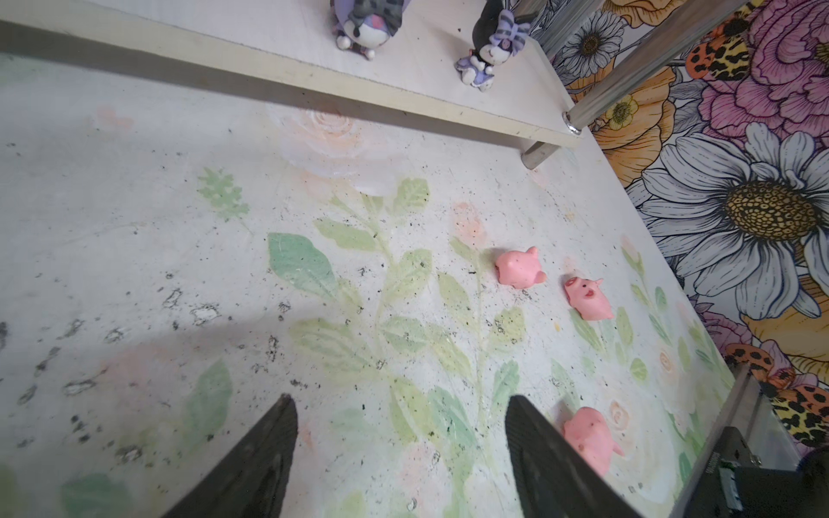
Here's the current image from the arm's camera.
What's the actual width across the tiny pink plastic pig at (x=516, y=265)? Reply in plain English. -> It measures about 0.039 metres.
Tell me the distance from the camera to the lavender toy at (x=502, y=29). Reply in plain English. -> About 0.211 metres from the camera.
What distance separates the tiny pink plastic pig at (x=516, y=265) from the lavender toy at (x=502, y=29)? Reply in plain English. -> Best guess: 0.169 metres.
